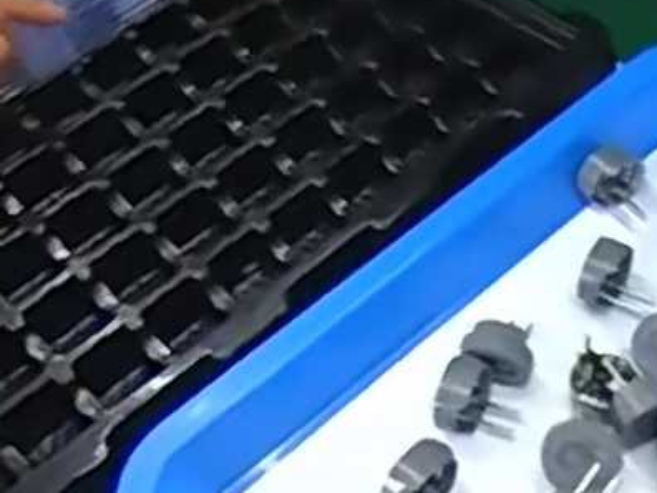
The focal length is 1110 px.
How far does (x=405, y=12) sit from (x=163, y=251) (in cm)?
17.1

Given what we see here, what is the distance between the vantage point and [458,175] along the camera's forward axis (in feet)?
1.55

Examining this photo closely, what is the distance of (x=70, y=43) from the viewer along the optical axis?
56.9 centimetres

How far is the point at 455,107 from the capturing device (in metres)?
0.53

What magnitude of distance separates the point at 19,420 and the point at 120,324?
0.05 meters

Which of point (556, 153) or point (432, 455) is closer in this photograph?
point (432, 455)

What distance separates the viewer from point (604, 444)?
0.40 meters

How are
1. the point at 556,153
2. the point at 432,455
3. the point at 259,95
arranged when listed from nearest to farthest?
1. the point at 432,455
2. the point at 556,153
3. the point at 259,95

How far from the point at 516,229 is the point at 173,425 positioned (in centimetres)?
16.0

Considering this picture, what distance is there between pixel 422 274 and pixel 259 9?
0.20m

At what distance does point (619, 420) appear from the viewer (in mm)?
399

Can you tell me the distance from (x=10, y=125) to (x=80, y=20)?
0.203 feet

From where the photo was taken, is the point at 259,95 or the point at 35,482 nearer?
the point at 35,482

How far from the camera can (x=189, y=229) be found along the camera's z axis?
50.6cm

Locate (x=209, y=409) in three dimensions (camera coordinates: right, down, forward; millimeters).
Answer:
(-42, 59, 426)

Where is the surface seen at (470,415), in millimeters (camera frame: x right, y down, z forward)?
(55, 65, 429)

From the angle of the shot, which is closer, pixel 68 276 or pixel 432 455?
pixel 432 455

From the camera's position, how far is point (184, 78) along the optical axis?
55.5cm

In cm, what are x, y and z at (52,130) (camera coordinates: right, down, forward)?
(-12.9, -5.6, 54.8)

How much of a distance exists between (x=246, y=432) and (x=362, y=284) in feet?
0.24

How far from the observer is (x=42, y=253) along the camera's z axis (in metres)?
0.50

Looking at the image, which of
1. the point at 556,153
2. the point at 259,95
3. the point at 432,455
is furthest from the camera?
the point at 259,95

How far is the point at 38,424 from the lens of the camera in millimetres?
462
